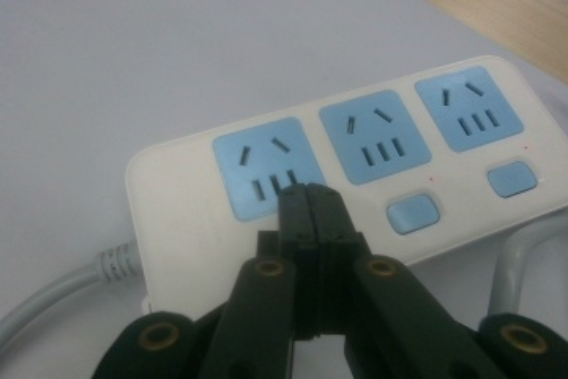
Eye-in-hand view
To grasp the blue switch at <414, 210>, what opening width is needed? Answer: It's about 1.1 centimetres across.
